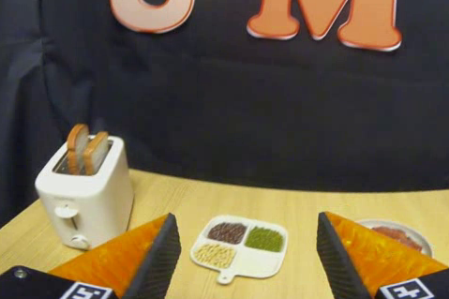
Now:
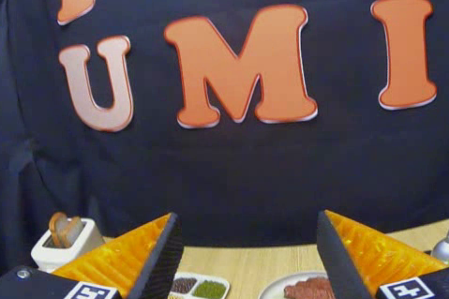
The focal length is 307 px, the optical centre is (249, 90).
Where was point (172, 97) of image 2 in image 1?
[243, 2]
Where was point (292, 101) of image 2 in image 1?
[379, 29]
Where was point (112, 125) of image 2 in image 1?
[156, 25]
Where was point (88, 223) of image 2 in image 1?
[116, 143]
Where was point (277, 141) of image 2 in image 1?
[347, 69]
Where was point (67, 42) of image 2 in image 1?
out of view
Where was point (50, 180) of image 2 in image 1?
[56, 91]
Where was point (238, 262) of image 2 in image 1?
[287, 206]
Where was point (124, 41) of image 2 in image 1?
out of view
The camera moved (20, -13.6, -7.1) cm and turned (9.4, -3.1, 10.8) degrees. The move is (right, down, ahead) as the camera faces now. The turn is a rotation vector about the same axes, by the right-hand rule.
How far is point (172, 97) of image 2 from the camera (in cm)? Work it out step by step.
Match in image 1: (243, 2)
Lens distortion: too large to triangulate
Depth ≈ 81.8 cm
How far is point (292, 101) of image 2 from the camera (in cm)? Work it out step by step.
Match in image 1: (379, 29)
Lens distortion: too large to triangulate
Depth ≈ 74.1 cm
